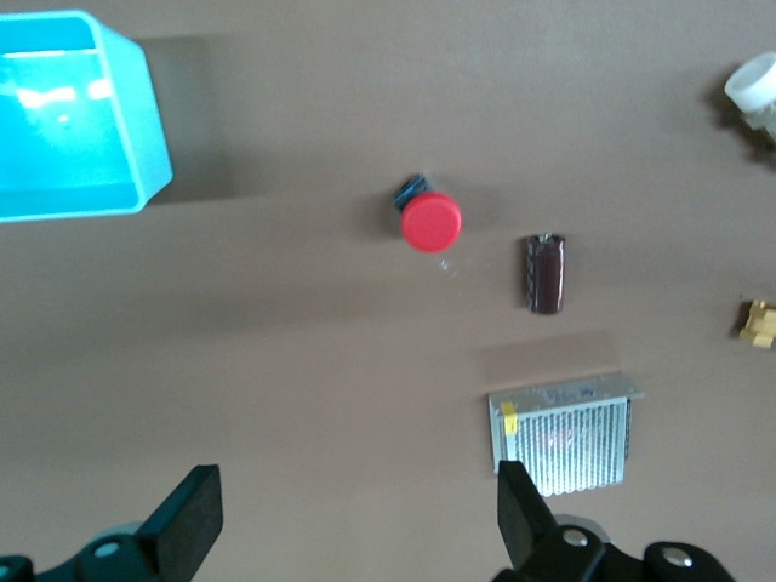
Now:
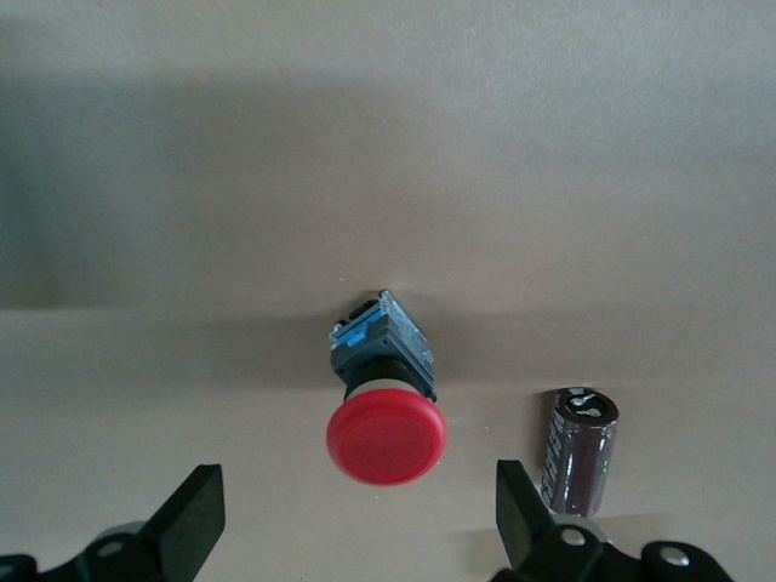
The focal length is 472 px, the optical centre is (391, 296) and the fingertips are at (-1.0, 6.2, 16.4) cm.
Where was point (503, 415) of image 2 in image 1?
[497, 256]
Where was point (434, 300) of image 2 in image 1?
[448, 177]
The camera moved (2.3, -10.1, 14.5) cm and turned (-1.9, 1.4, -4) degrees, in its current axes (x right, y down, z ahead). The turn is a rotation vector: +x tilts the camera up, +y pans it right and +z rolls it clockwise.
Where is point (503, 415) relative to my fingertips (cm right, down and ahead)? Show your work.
Match in image 1: (497, 256)
Lens distortion: small
Without the rotation = (497, 256) rotated by (1.9, -1.4, 4) degrees = (488, 248)
Disparity in y = 248 - 415 = -167 px
Pixels from centre = 248 - 296 = -48 px
Depth = (focal length × move down - pixels from centre × move ahead) / disparity = (472 × (-10.1) - (-48) × 14.5) / (-167) = (-4767.2 - (-696)) / (-167) = -4071.2 / (-167) = 24.4 cm
Right of the camera = (x - centre x) × depth / focal length = (503 - 391) × 24.4 / 472 = 5.8 cm
Down from the camera = (y - centre y) × depth / focal length = (415 - 296) × 24.4 / 472 = 6.2 cm
Offset = (right, down, depth) - fingertips = (5.8, 6.2, 24.4) - (-1.0, 6.2, 16.4) = (6.8, 0.0, 8.0) cm
Would the fingertips close on that exact spot? no
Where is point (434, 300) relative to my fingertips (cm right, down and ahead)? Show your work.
Match in image 1: (448, 177)
Lens distortion: small
Without the rotation = (448, 177) rotated by (1.9, -1.4, 4) degrees = (446, 164)
Disparity in y = 164 - 300 = -136 px
Pixels from centre = 164 - 296 = -132 px
Depth = (focal length × move down - pixels from centre × move ahead) / disparity = (472 × (-10.1) - (-132) × 14.5) / (-136) = (-4767.2 - (-1914)) / (-136) = -2853.2 / (-136) = 21.0 cm
Right of the camera = (x - centre x) × depth / focal length = (434 - 391) × 21.0 / 472 = 1.9 cm
Down from the camera = (y - centre y) × depth / focal length = (300 - 296) × 21.0 / 472 = 0.2 cm
Offset = (right, down, depth) - fingertips = (1.9, 0.2, 21.0) - (-1.0, 6.2, 16.4) = (2.9, -6.0, 4.6) cm
Would the fingertips close on that exact spot? no
